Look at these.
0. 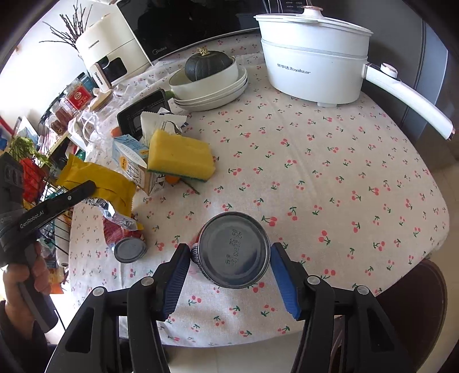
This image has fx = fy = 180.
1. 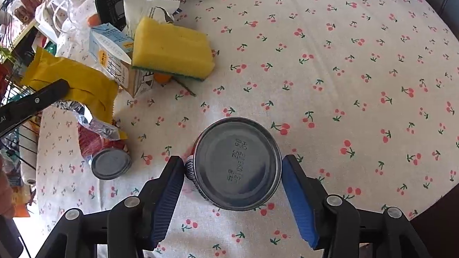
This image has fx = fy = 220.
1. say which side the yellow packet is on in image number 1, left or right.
Left
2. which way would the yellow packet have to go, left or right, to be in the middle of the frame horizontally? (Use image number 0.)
Right
